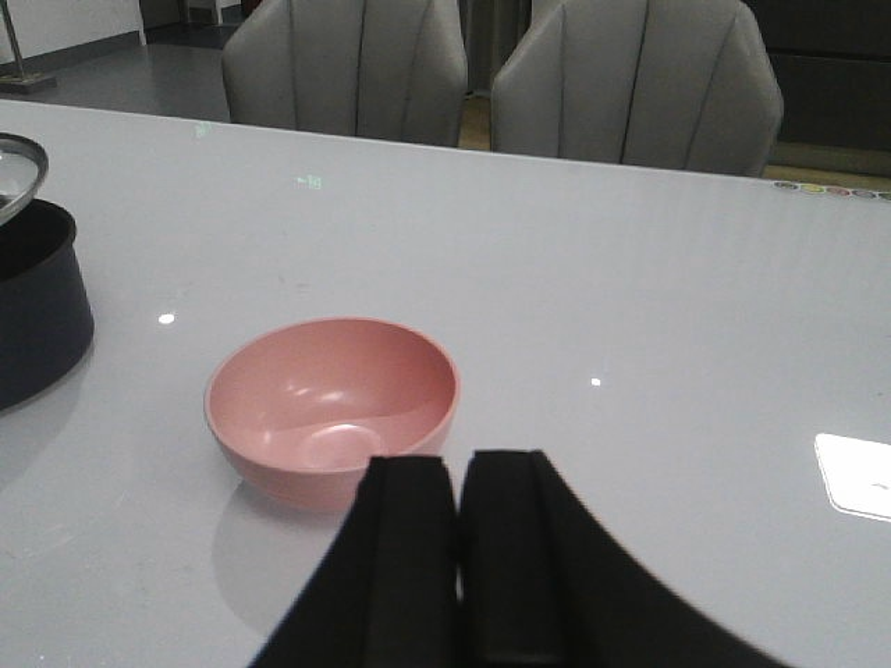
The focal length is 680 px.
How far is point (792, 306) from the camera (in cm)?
56.9
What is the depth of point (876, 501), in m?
0.387
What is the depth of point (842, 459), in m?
0.415
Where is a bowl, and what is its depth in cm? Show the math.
Location: (320, 397)
Endpoints: (232, 464), (434, 343)
Span in the image = √((434 − 232)² + (464 − 343)²) = 235 px
Actual span ≈ 13.3 cm
Depth = focal length × actual span / span in the image = 680 × 13.3 / 235 = 38.5 cm
